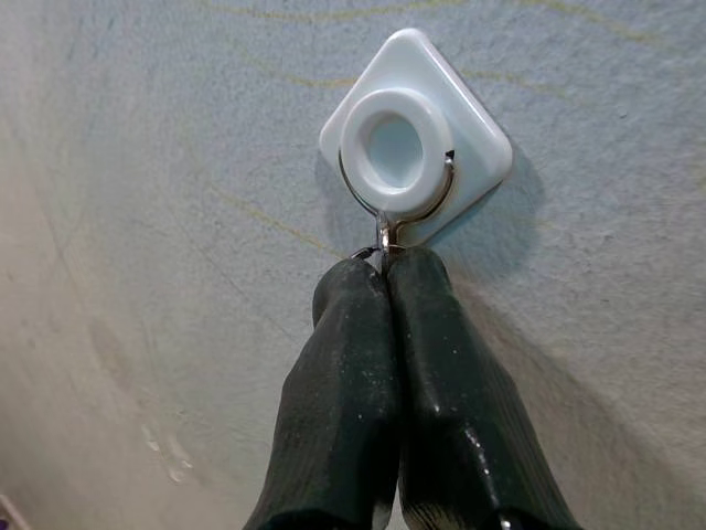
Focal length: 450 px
Find the depth of the spot at pixel column 110, row 274. About 0.232 m
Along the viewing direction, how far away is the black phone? No black phone visible
